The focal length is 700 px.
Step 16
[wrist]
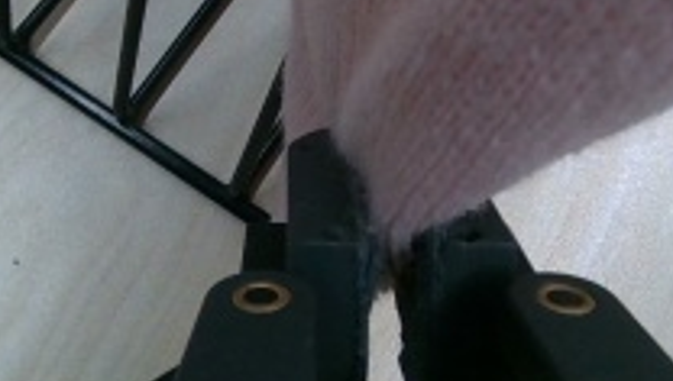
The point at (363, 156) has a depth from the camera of 0.088 m.
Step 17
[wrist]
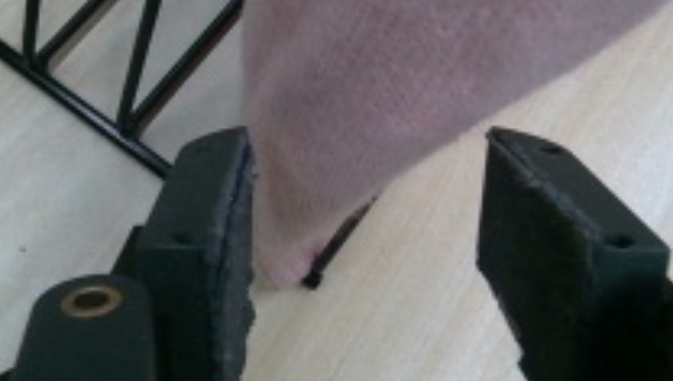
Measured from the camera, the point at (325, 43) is 0.091 m away.
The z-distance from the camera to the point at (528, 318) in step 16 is 0.072 m.
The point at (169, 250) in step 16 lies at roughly 0.162 m from the camera.
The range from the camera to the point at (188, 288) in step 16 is 0.161 m.
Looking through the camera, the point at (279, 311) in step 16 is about 0.072 m away.
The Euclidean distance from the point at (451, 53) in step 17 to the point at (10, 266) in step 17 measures 0.144 m.
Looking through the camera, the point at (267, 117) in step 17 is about 0.091 m away.
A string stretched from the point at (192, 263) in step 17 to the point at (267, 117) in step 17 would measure 0.024 m.
